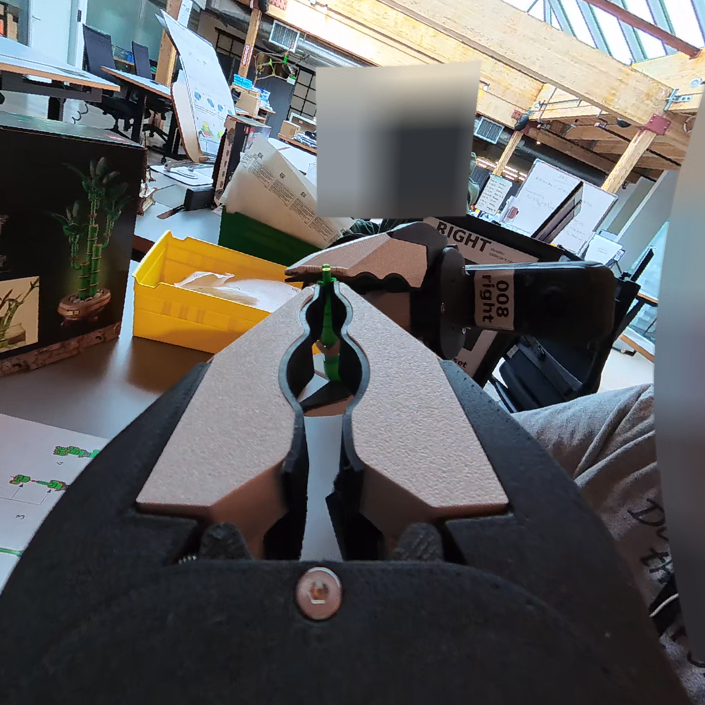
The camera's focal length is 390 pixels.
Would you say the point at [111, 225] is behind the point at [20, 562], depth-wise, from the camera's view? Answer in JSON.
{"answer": true}
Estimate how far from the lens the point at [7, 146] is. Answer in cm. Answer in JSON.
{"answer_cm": 29.8}
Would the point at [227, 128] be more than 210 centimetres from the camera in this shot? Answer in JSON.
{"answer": false}
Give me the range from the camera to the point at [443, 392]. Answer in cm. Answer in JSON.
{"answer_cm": 8.9}
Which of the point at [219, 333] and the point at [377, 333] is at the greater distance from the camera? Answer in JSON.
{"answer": "point at [219, 333]"}
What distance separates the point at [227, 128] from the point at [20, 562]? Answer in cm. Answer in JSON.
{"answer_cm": 126.1}
